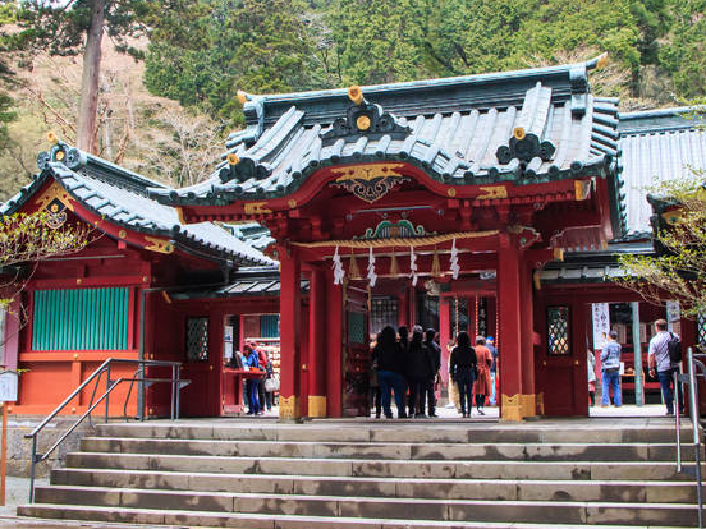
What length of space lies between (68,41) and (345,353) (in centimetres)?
2091

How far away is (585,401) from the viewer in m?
13.5

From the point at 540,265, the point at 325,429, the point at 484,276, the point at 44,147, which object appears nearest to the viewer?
the point at 325,429

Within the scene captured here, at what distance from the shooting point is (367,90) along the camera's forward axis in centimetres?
1399

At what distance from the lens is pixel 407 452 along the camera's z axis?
9.64 meters

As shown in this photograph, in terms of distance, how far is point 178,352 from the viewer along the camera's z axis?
14977mm

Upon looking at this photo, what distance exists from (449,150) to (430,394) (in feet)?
15.7

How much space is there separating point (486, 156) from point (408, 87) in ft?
9.48

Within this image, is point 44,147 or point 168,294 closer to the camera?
point 168,294

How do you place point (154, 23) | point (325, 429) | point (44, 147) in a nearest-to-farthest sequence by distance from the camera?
point (325, 429) < point (154, 23) < point (44, 147)

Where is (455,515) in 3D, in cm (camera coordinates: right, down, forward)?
(108, 264, 859)

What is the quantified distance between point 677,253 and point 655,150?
6.47 m

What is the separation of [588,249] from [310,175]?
562cm

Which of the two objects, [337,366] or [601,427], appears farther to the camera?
[337,366]

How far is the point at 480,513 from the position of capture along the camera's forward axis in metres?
8.53

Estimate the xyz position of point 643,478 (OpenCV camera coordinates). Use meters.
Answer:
(3.09, 2.27, 8.62)

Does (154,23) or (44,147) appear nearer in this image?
(154,23)

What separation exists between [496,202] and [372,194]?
5.66ft

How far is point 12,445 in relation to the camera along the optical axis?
1341 cm

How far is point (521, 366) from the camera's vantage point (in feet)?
35.9

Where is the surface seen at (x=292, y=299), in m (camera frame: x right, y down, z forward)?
(-0.89, 0.51, 11.99)

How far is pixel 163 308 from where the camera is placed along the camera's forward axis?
14473mm

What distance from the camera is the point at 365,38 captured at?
3850 centimetres
